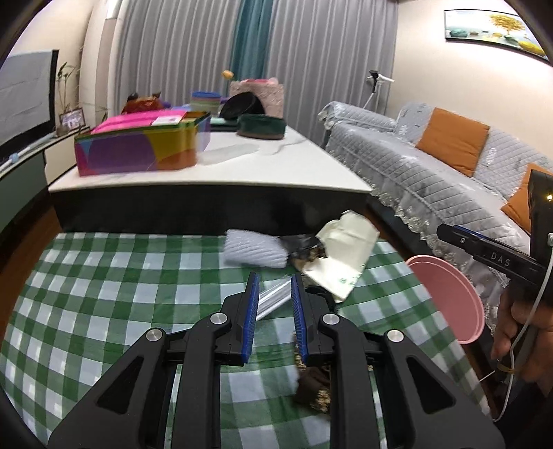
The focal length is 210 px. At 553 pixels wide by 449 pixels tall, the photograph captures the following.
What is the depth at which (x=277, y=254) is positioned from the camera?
0.956 feet

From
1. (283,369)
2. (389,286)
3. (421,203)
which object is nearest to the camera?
(283,369)

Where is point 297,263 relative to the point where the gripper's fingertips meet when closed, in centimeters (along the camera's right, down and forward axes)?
(3.0, 1.9, 16.6)

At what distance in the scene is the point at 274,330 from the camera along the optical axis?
8.56 inches

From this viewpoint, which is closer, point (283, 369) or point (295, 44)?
point (283, 369)

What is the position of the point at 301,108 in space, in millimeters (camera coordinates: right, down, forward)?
(252, -1184, 1921)

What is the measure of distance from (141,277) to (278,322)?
0.628 feet

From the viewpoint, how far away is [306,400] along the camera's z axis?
0.14m

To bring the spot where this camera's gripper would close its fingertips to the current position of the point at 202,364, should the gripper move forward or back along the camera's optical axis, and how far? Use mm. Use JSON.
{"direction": "back", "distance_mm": 77}

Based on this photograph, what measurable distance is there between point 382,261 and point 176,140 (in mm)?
388

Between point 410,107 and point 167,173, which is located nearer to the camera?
point 167,173

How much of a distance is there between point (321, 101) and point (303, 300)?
2.29m

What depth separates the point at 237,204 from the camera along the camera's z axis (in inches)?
12.00

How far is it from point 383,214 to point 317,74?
163.5 centimetres

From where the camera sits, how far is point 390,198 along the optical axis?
0.94 metres

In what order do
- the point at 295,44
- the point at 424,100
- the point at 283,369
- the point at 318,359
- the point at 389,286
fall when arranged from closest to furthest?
1. the point at 318,359
2. the point at 283,369
3. the point at 389,286
4. the point at 424,100
5. the point at 295,44

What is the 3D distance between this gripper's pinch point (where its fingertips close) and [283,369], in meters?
0.12

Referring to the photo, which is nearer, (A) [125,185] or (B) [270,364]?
(B) [270,364]

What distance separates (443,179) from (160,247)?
91.6cm

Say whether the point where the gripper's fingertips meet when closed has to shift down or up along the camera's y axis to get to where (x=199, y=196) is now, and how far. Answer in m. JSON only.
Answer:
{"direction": "up", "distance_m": 0.075}

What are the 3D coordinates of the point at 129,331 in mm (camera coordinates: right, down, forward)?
(-166, 120, 174)

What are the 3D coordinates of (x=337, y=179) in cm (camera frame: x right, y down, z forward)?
(10.4, -7.9, 34.9)

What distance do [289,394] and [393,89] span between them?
2.65m

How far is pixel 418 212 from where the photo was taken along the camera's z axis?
75.5cm

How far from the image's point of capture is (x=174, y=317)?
0.21m

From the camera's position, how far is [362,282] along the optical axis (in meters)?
0.29

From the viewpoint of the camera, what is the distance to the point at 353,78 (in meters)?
1.78
